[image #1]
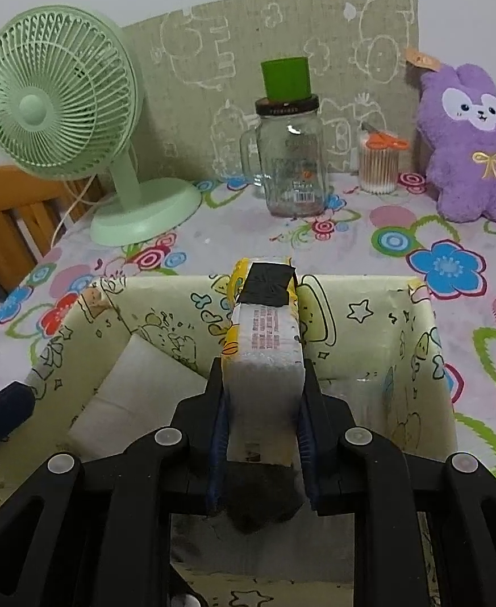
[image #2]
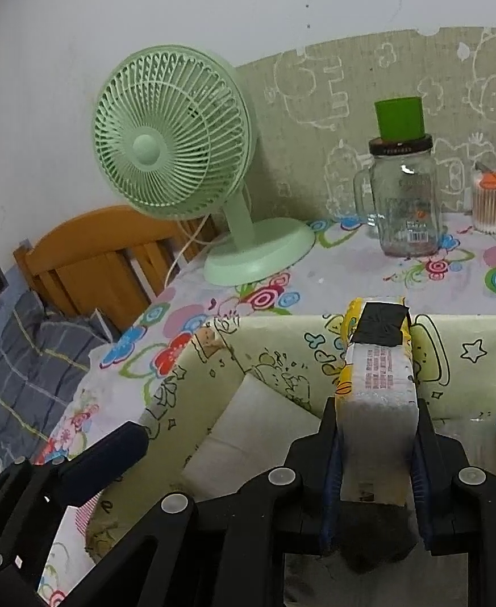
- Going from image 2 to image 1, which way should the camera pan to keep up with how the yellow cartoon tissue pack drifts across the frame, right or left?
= left
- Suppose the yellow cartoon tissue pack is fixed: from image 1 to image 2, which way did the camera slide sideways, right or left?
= left
